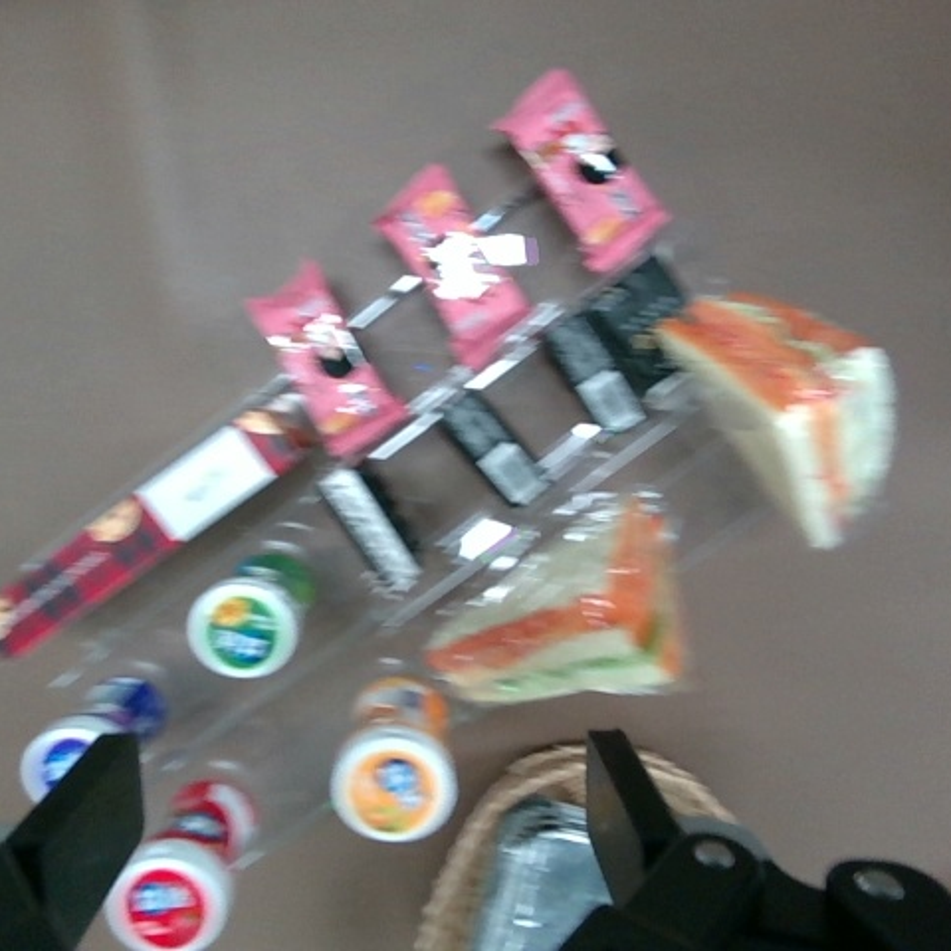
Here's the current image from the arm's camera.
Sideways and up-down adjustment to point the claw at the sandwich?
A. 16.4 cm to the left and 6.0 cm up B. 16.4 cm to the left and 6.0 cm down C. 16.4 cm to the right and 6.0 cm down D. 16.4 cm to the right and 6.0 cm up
D. 16.4 cm to the right and 6.0 cm up
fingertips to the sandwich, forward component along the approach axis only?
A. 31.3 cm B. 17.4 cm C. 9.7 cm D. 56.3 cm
B. 17.4 cm
